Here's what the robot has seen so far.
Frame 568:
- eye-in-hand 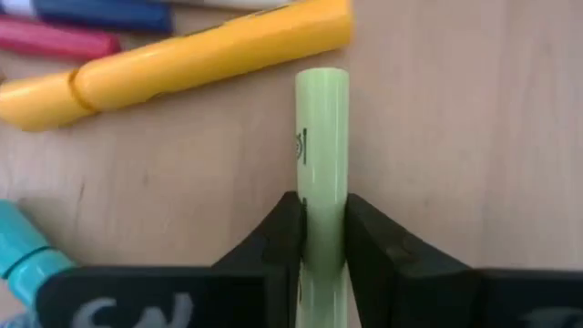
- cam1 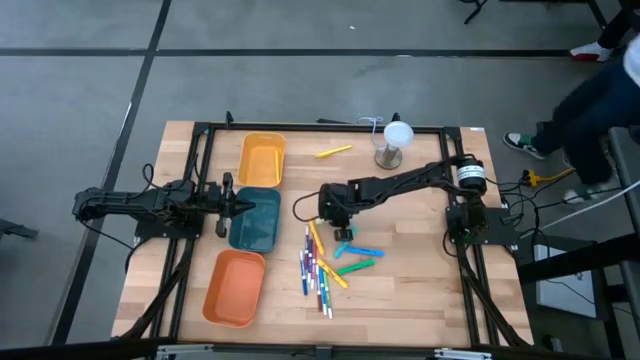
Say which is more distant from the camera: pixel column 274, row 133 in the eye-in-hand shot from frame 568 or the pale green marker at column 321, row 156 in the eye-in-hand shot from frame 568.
pixel column 274, row 133 in the eye-in-hand shot from frame 568

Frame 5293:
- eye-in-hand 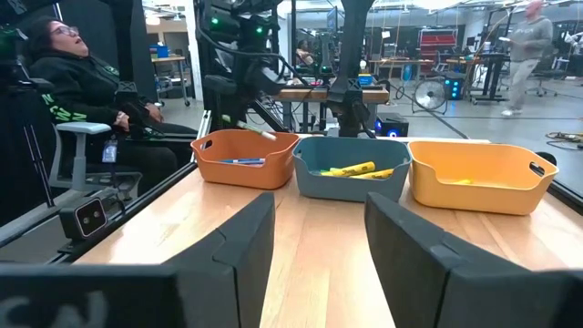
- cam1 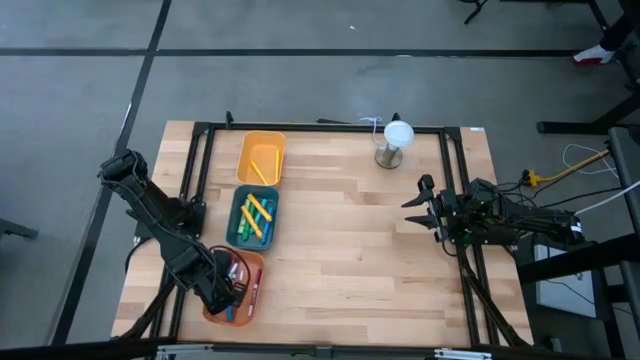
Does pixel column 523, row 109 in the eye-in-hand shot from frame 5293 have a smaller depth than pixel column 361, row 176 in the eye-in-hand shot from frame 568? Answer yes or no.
no

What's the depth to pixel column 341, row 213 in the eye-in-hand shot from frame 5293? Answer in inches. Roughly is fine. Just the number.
19

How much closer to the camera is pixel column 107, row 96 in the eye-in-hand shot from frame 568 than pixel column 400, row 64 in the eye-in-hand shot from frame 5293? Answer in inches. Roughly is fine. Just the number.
140

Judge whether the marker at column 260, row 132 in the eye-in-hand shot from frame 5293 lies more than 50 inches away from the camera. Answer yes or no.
no

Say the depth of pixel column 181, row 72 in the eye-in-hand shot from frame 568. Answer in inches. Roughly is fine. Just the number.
4

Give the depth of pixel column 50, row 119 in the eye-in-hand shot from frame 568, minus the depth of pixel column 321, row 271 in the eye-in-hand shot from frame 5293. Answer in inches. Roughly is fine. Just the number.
-10

